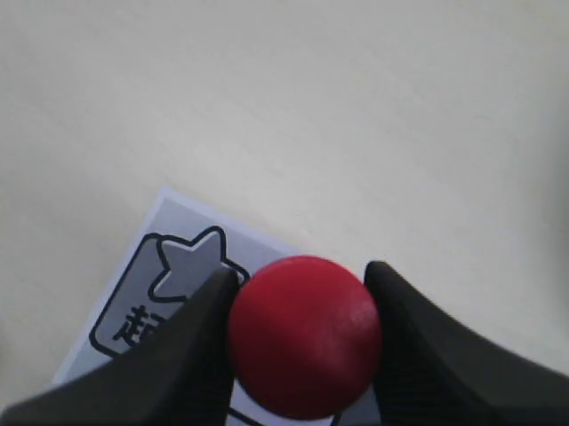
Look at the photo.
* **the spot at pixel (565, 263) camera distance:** 178 mm
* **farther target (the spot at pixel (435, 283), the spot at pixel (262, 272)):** the spot at pixel (435, 283)
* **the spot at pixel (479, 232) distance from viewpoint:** 180 mm
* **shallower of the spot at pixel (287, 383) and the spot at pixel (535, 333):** the spot at pixel (287, 383)
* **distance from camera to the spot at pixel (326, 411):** 91 mm
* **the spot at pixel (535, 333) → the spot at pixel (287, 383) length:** 128 mm
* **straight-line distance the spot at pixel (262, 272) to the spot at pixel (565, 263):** 142 mm
